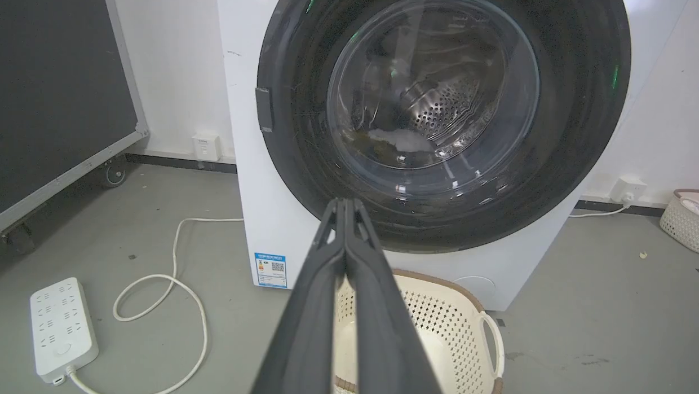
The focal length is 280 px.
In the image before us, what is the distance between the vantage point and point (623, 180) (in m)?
1.031

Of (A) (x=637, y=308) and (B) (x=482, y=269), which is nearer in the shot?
(B) (x=482, y=269)

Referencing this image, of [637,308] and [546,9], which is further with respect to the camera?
[637,308]

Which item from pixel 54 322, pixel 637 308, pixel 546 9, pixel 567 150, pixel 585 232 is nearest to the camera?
pixel 546 9

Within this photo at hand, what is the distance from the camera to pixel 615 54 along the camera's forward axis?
0.307 meters

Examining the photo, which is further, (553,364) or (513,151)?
(553,364)

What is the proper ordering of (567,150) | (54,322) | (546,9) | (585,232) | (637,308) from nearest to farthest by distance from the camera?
(546,9), (567,150), (54,322), (637,308), (585,232)

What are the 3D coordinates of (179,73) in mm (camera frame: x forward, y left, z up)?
(939, 599, 433)

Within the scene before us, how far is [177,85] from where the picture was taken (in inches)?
37.97

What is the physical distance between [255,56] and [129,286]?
2.155 ft

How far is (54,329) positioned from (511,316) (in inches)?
40.32

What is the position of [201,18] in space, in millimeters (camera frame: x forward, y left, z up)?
(841, 472, 567)

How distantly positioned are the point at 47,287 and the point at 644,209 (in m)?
2.006

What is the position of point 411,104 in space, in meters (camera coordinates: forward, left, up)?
(0.441, -0.099, 0.149)

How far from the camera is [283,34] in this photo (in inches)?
13.43

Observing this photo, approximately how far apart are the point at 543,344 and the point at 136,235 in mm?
1131

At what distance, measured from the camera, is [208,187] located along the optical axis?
1055mm

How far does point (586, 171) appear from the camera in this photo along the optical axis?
390mm

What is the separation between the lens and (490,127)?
1.439 ft

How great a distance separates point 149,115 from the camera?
1035mm

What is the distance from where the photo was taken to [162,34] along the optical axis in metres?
0.872

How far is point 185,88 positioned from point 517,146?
1060 mm

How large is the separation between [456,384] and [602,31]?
606 millimetres
